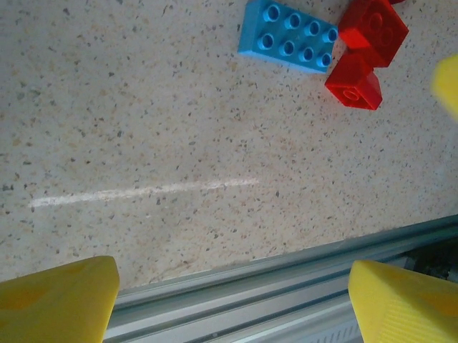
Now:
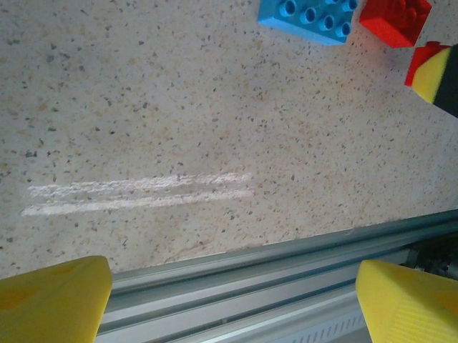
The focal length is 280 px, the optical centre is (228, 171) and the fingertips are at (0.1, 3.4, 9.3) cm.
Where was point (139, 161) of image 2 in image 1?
[116, 188]
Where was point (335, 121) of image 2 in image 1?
[319, 136]
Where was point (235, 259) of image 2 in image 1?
[222, 275]
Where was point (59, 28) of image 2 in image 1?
[28, 66]
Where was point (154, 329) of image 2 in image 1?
out of view
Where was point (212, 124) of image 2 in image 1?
[189, 148]
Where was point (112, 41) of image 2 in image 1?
[82, 74]
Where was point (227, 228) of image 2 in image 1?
[212, 246]
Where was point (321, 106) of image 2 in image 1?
[303, 122]
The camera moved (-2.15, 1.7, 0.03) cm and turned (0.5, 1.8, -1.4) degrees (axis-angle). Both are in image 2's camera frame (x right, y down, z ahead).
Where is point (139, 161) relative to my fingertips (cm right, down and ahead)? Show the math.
Match in image 1: (116, 188)
Lens distortion: small
Corrected for the turn = (116, 188) rotated by (-0.5, -1.8, 1.4) degrees = (105, 188)
Shift in x = 105 - 139 = -34 px
Pixels from centre = 105 - 228 = -123 px
Depth = (focal length · move right - pixels from centre · move ahead) / shift = (280 · (-2.15) - (-123) · 0.03) / (-34) = (-602 - (-3.69)) / (-34) = -598.31 / (-34) = 17.6 cm
Right of the camera = (x - centre x) · depth / focal length = (139 - 228) · 17.6 / 280 = -5.6 cm
Down from the camera = (y - centre y) · depth / focal length = (161 - 171) · 17.6 / 280 = -0.6 cm
Offset = (right, down, depth) - fingertips = (-5.6, -0.6, 17.6) - (0.1, 3.4, 9.3) = (-5.7, -4.0, 8.3) cm
Would closing now pinch that exact spot? no
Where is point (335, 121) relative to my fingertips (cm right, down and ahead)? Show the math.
Match in image 1: (319, 136)
Lens distortion: small
Corrected for the turn = (319, 136) rotated by (-0.5, -1.8, 1.4) degrees = (310, 141)
Shift in x = 310 - 335 = -25 px
Pixels from centre = 310 - 228 = 82 px
Depth = (focal length · move right - pixels from centre · move ahead) / shift = (280 · (-2.15) - 82 · 0.03) / (-25) = (-602 - 2.46) / (-25) = -604.46 / (-25) = 24.2 cm
Right of the camera = (x - centre x) · depth / focal length = (335 - 228) · 24.2 / 280 = 9.2 cm
Down from the camera = (y - centre y) · depth / focal length = (121 - 171) · 24.2 / 280 = -4.3 cm
Offset = (right, down, depth) - fingertips = (9.2, -4.3, 24.2) - (0.1, 3.4, 9.3) = (9.1, -7.7, 14.9) cm
Would closing now pinch that exact spot? no
